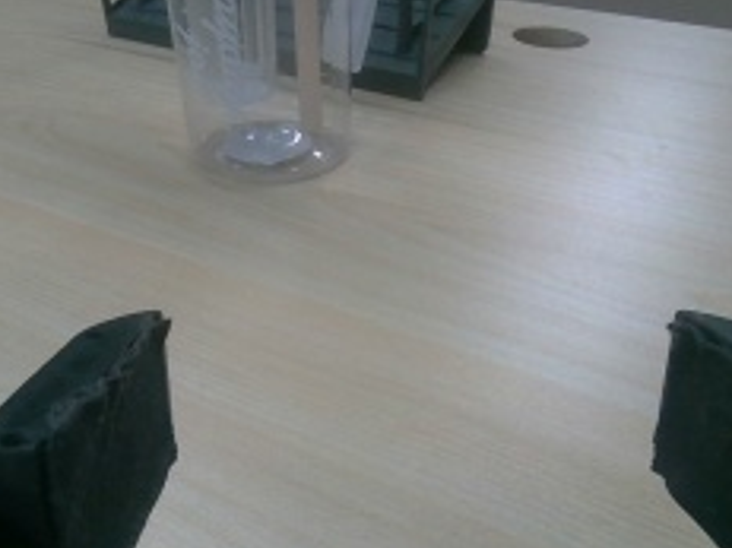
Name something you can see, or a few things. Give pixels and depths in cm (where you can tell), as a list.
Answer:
- basket (426, 4)
- bottle (261, 52): 26.5 cm

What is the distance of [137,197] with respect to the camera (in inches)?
11.06

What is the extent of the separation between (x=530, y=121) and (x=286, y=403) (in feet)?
0.74

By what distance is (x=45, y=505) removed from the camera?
62 mm

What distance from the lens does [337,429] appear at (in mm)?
182

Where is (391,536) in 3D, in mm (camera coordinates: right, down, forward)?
(6, 60, 156)

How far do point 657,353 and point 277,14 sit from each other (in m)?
0.18

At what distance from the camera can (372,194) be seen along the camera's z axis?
0.29 metres

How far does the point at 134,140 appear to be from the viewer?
12.83 inches

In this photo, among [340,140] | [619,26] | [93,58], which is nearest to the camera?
[340,140]

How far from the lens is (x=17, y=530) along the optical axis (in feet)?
0.20

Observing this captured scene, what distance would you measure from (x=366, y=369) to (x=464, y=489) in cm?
4.9

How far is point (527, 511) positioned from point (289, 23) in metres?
0.20

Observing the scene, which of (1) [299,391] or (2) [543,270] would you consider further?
(2) [543,270]

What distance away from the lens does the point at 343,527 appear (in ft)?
0.52

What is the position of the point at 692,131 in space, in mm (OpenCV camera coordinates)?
(162, -71, 348)

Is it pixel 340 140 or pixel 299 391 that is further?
pixel 340 140

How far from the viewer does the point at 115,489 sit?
0.08 metres
